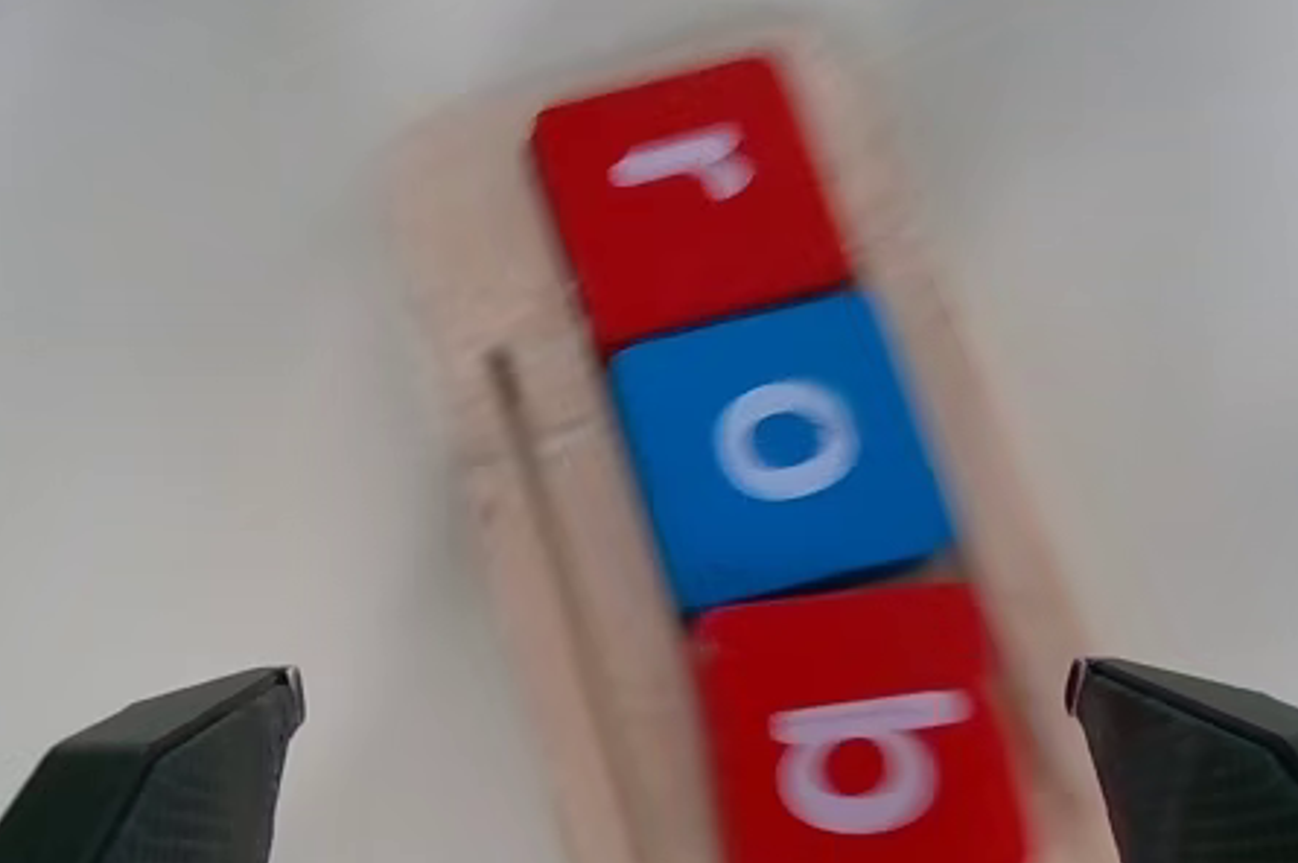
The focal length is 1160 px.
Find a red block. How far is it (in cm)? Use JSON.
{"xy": [864, 768], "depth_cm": 10.7}
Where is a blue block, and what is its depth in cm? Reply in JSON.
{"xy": [774, 432], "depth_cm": 12.0}
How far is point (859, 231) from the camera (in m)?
0.14
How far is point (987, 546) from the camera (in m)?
0.13
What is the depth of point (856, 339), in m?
0.12
